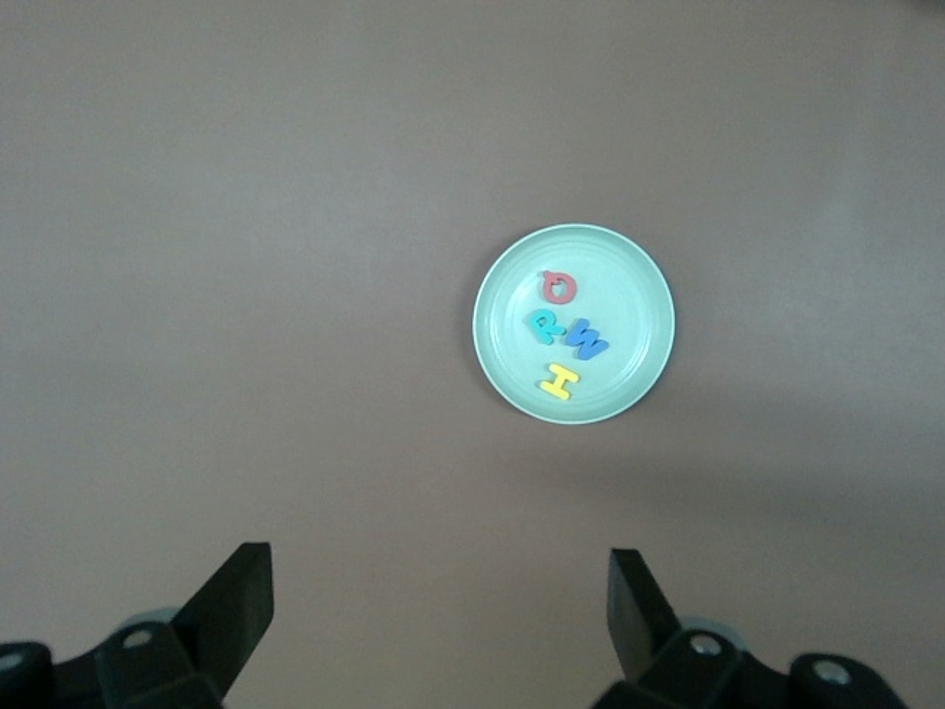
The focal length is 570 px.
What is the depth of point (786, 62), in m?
0.56
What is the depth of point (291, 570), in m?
0.64
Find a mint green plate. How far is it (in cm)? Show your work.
Location: (625, 299)
Edges: (473, 324), (674, 324)
Span in pixels = 674 − 473 = 201 px
Actual span ≈ 19.9 cm
Depth = focal length × actual span / span in pixels = 570 × 19.9 / 201 = 56.4 cm
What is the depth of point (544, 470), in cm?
61.2
